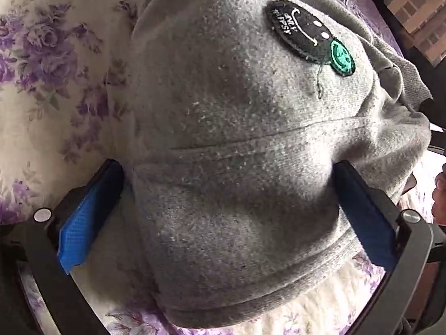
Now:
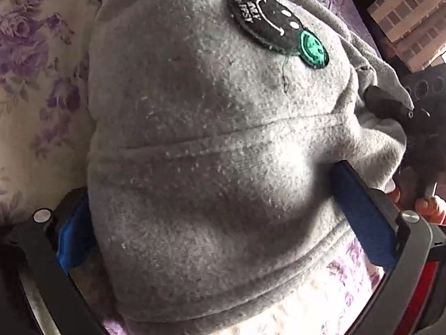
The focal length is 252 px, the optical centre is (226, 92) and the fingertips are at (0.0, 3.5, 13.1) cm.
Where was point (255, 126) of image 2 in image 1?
[295, 128]
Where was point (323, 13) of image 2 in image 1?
[347, 17]
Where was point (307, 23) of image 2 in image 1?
[335, 32]
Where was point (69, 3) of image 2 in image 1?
[94, 12]
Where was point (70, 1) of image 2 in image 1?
[94, 10]
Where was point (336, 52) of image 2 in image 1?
[361, 60]
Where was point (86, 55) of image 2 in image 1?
[116, 62]
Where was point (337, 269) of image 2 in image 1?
[363, 260]
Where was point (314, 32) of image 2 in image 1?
[342, 41]
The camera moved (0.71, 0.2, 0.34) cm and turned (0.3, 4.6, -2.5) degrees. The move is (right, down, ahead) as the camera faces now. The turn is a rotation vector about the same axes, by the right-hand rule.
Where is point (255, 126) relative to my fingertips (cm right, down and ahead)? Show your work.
In image 1: (295, 128)
Lens distortion: too large to triangulate
Estimated depth ~ 7.8 cm
Right of the camera = (x - centre x) * depth / focal length = (255 - 226) * 7.8 / 252 = 0.9 cm
Down from the camera = (y - centre y) * depth / focal length = (126 - 92) * 7.8 / 252 = 1.1 cm
From the fingertips = (right, down, depth) - fingertips = (0.9, 1.1, 7.8) - (0.0, 3.5, 13.1) = (0.9, -2.4, -5.3) cm
Between the fingers? no
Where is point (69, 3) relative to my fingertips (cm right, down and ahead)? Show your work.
In image 1: (94, 12)
Lens distortion: too large to triangulate
Estimated depth ~ 13.1 cm
Right of the camera ~ -10.1 cm
Down from the camera ~ -5.7 cm
From the fingertips = (right, down, depth) - fingertips = (-10.1, -5.7, 13.1) - (0.0, 3.5, 13.1) = (-10.1, -9.2, 0.0) cm
Between the fingers? no
